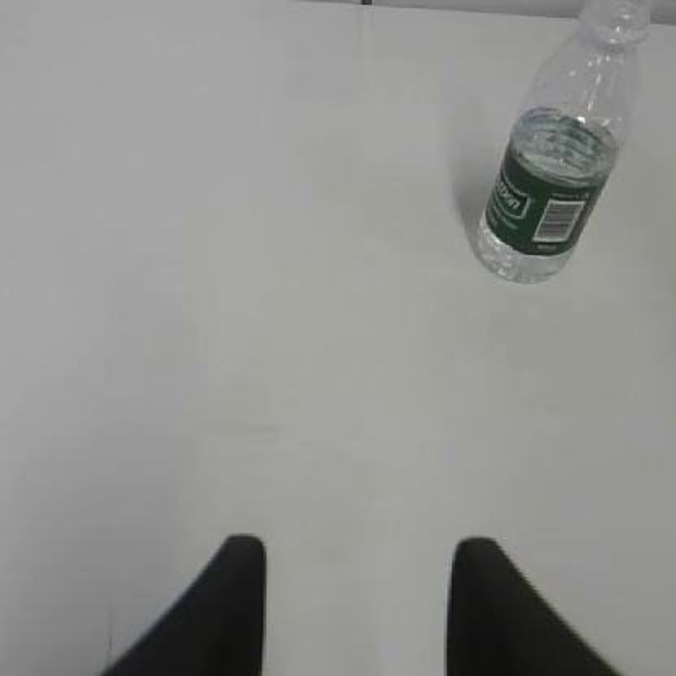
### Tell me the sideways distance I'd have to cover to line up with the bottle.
9.9 centimetres to the right

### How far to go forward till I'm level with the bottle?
32.7 centimetres

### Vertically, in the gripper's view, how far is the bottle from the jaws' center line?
0.9 centimetres up

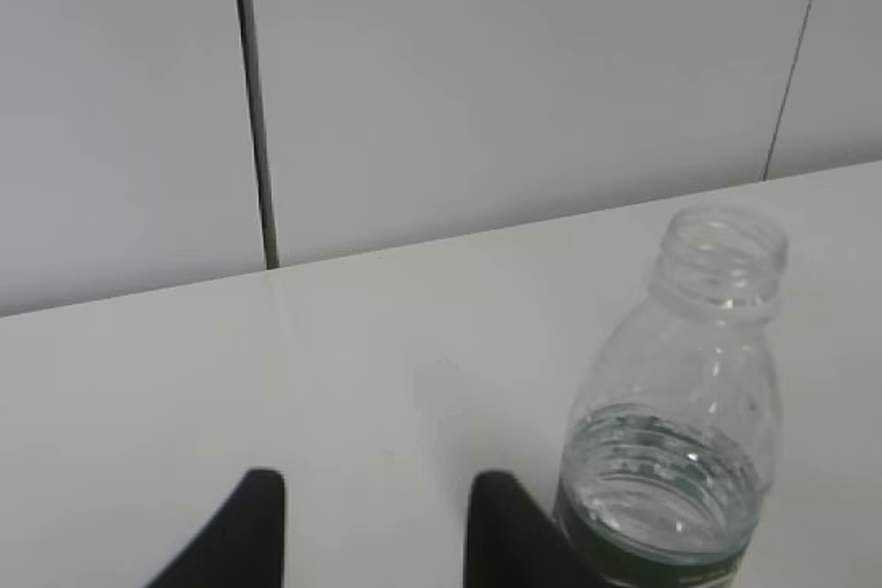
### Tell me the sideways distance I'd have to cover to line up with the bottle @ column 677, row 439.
8.4 centimetres to the right

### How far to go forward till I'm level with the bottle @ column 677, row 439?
9.4 centimetres

